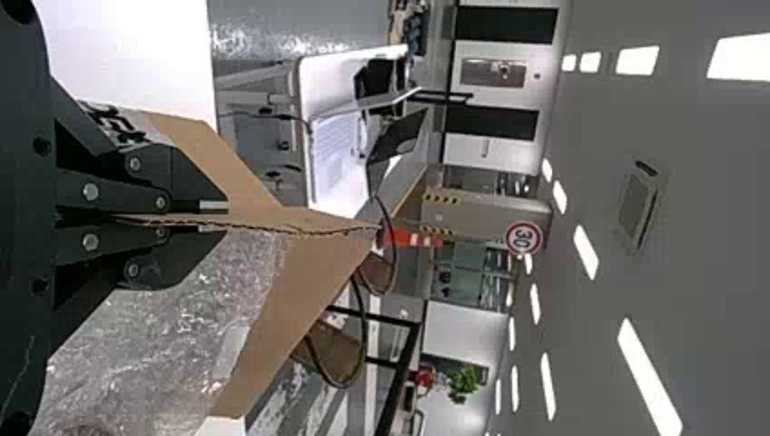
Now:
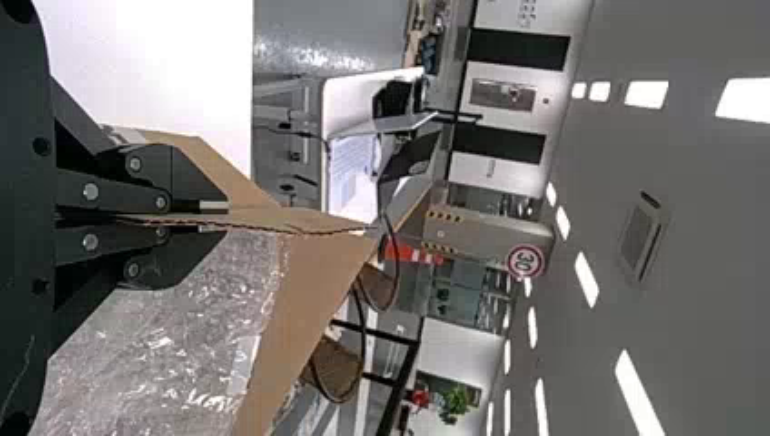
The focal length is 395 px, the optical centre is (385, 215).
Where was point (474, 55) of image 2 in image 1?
[462, 34]
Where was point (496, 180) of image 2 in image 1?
[492, 160]
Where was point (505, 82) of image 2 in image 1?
[495, 59]
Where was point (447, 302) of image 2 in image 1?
[450, 284]
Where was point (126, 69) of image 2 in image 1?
[60, 39]
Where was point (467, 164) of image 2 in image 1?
[461, 145]
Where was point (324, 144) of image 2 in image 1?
[305, 126]
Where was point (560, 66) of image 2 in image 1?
[549, 39]
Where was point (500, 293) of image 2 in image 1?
[501, 272]
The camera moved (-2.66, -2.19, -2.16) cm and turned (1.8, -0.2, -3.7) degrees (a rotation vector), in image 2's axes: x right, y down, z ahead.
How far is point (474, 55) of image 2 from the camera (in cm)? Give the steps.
Same point in image 1: (462, 34)
Lens distortion: small
With the camera's turn undone = (462, 34) rotated by (-1.8, 0.2, 3.7) degrees = (473, 54)
Parallax in x = 473 - 474 = -1 px, too small to triangulate
Depth ≈ 854.6 cm
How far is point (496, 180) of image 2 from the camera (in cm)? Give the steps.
Same point in image 1: (492, 160)
Lens distortion: small
With the camera's turn undone = (492, 160) rotated by (-1.8, 0.2, 3.7) degrees = (496, 180)
Parallax in x = 496 - 496 = 0 px, too small to triangulate
Depth ≈ 915.7 cm
